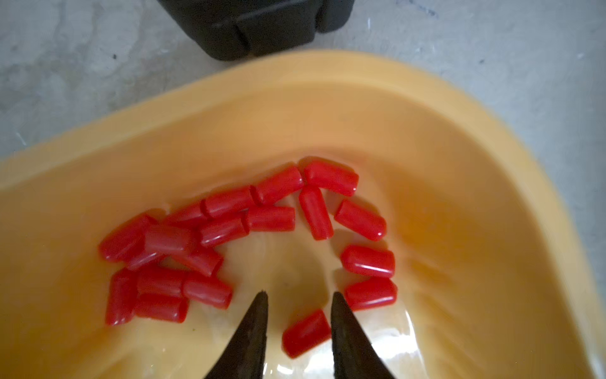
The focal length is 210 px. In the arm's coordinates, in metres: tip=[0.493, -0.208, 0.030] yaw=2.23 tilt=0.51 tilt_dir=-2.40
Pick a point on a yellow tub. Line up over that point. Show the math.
Yellow tub: pixel (495, 311)
Going straight down, the gripper lands at: (302, 296)
Gap right in the image: about 0.051 m
Gap up in the image: about 0.019 m (measured in the arm's xy plane; from this camera angle, the point appears below the landing spot)
Image right, in the arm's axes = (cos(yaw), sin(yaw)) = (cos(2.23), sin(2.23)) = (-0.612, 0.790)
Image up, in the arm's axes = (-sin(yaw), cos(yaw)) = (-0.790, -0.612)
Move = gap right * image right + gap up * image up = 0.051 * (-0.612, 0.790) + 0.019 * (-0.790, -0.612) = (-0.046, 0.029) m
Goal = tip + move = (0.493, -0.208) + (-0.046, 0.029) = (0.447, -0.179) m
Length of the move = sqrt((-0.046)^2 + 0.029^2) = 0.054 m
Lined up before the move (within 0.02 m)? 0.054 >= 0.02, so no
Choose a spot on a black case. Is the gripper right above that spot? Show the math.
Black case: pixel (234, 28)
Going straight down, the gripper lands at: (302, 296)
Gap right in the image: about -0.023 m
Gap up in the image: about 0.105 m
Image right, in the arm's axes = (cos(yaw), sin(yaw)) = (cos(2.23), sin(2.23)) = (-0.612, 0.790)
Image up, in the arm's axes = (-sin(yaw), cos(yaw)) = (-0.790, -0.612)
Move = gap right * image right + gap up * image up = -0.023 * (-0.612, 0.790) + 0.105 * (-0.790, -0.612) = (-0.069, -0.082) m
Goal = tip + move = (0.493, -0.208) + (-0.069, -0.082) = (0.424, -0.290) m
Length of the move = sqrt((-0.069)^2 + (-0.082)^2) = 0.107 m
Lined up (within 0.02 m)? 0.107 >= 0.02, so no
